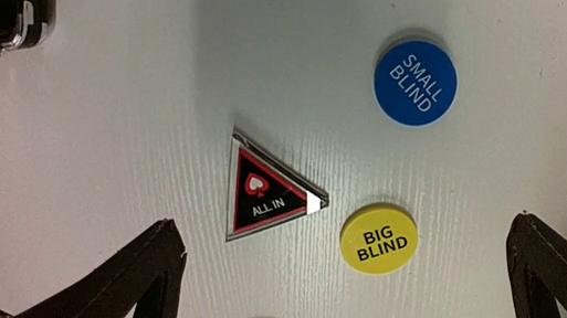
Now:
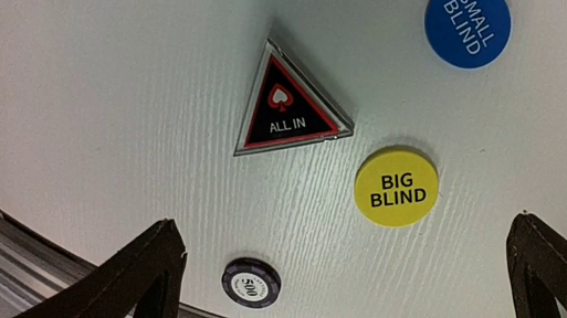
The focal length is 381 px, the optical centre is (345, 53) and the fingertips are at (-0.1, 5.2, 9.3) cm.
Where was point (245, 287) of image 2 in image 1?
out of view
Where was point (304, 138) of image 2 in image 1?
[286, 215]
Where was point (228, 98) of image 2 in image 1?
[209, 191]
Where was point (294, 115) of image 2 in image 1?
[272, 197]
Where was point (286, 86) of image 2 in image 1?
[260, 174]
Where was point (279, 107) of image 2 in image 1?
[257, 193]
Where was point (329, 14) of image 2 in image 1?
[285, 101]
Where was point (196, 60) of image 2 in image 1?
[171, 162]
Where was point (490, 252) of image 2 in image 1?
[479, 274]
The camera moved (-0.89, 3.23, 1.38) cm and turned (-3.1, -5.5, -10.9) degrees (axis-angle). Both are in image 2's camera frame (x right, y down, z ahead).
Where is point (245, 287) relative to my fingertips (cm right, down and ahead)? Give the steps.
Match in image 1: out of view, so can't triangulate
Depth by eye ≈ 22.0 cm
Right of the camera ≈ -6.9 cm
Down from the camera ≈ 15.9 cm
From the fingertips = (right, down, depth) − fingertips = (-6.9, 15.9, 22.0) − (-0.1, 5.2, 9.3) = (-6.8, 10.7, 12.7) cm
Would closing now pinch that exact spot? no
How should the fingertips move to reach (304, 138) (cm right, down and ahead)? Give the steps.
Match in image 1: (286, 215)
Lens distortion: too large to triangulate
Depth by eye ≈ 20.7 cm
Right of the camera = (x − centre x) × depth / focal length = (304 − 345) × 20.7 / 381 = -2.2 cm
Down from the camera = (y − centre y) × depth / focal length = (138 − 53) × 20.7 / 381 = 4.6 cm
From the fingertips = (right, down, depth) − fingertips = (-2.2, 4.6, 20.7) − (-0.1, 5.2, 9.3) = (-2.1, -0.6, 11.4) cm
Would closing now pinch that exact spot? no
